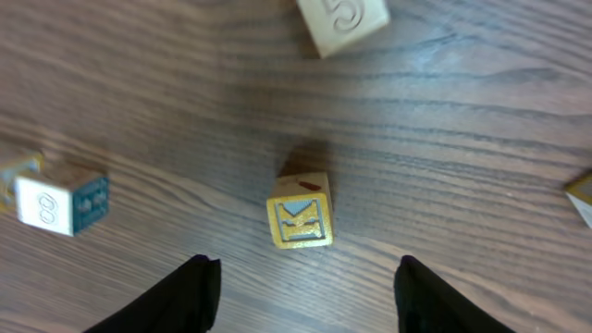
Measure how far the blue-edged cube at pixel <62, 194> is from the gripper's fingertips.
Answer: 14.3 cm
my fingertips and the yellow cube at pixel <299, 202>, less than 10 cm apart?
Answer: yes
